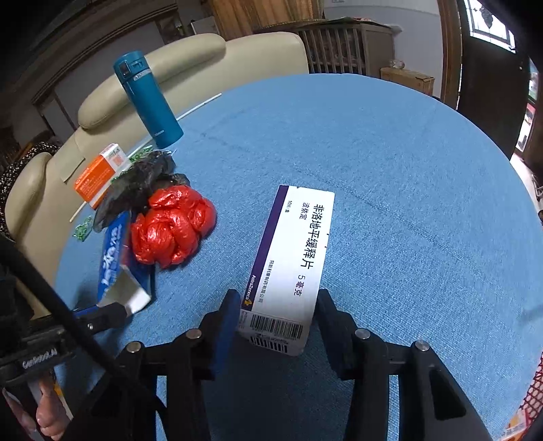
Query: What's the long white medicine box at column 296, row 250's width, in metres? Digits only.
Result: 0.043
Query: For the blue table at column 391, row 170 and the toothpaste box at column 112, row 258, which is farther from the camera?
Result: blue table
Query: Distance of the long white medicine box at column 296, row 250 from the lens, in metres? Digits only.
Result: 0.132
